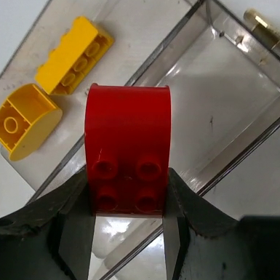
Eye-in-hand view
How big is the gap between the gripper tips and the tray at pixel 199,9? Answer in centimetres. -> 10.2
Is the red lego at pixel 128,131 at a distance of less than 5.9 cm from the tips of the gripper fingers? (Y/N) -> Y
